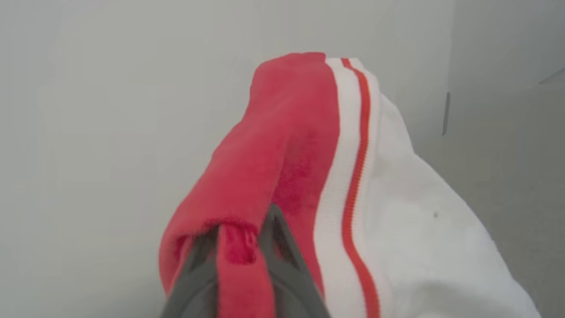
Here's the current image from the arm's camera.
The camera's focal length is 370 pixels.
Query: Checking: how far is the point at (64, 293) from my camera right now? Answer in centimetres.
Result: The camera is 50.6 centimeters from the point at (64, 293).
Query: Tell me: the point at (176, 193) or the point at (161, 103), which is nearer the camera?
Result: Going with the point at (161, 103).
Query: How far from the camera would you say the point at (33, 39) is? Answer in centimetres.
Result: That's 34.8 centimeters.
Query: Work out how far the point at (97, 247) is from the camera's viewpoint. Answer in centimetres.
Result: It's roughly 50.1 centimeters from the lens.
Query: What's the straight distance from the point at (97, 247) over to the point at (33, 39)? Answer in centimetres.
Result: The distance is about 29.3 centimeters.
